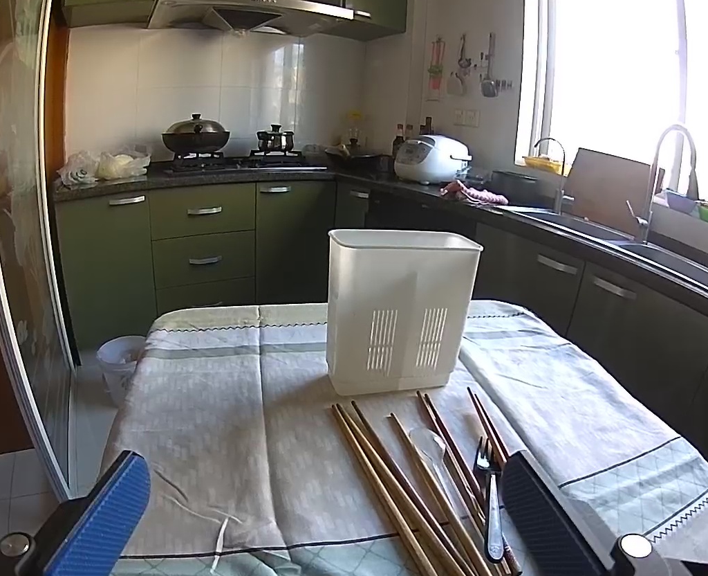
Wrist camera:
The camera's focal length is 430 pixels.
Input: Estimate the camera's range to the worktop at (204, 439). In centimetres, please. Round it. Just the number.
Output: 34
Input: Compute the depth of the point at (354, 255) in camera coordinates. In centimetres, please. Round it. Just the number.
Output: 37
Input: How far back from the lens is the point at (323, 239)? In centimetres, please. Round it. Just the number.
Output: 207
Input: Find the difference in distance from the camera, the point at (265, 291) versus the point at (677, 224). In centimetres, please. Round it. Just the number.
Output: 85
Input: what is distance of the point at (299, 441) to the camera
In centimetres, please. Round it. Just the number.
Output: 36
Input: Give me the depth of the point at (533, 261). In centimetres, please. Round it. Just the number.
Output: 113
Input: How far does the point at (417, 347) lie from the point of view of this shot? In centimetres, please. Round it. Just the number.
Output: 43
